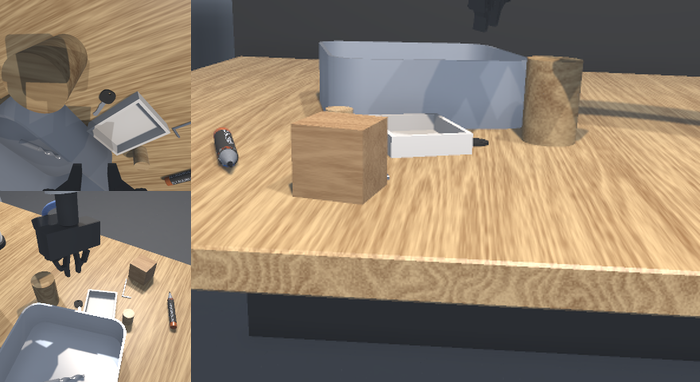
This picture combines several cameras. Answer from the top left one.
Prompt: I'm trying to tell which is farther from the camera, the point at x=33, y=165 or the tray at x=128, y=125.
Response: The point at x=33, y=165

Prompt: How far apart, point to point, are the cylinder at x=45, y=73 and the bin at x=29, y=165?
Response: 33.6 centimetres

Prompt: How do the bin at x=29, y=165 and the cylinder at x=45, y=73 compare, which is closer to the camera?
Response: The cylinder

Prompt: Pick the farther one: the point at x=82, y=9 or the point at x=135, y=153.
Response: The point at x=135, y=153

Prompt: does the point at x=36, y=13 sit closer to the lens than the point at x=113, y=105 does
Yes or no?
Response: Yes

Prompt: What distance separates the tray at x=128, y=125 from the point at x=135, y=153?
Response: 6.1 centimetres

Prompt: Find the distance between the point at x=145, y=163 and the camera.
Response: 23.5 centimetres

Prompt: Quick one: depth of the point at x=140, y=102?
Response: 18.7 centimetres

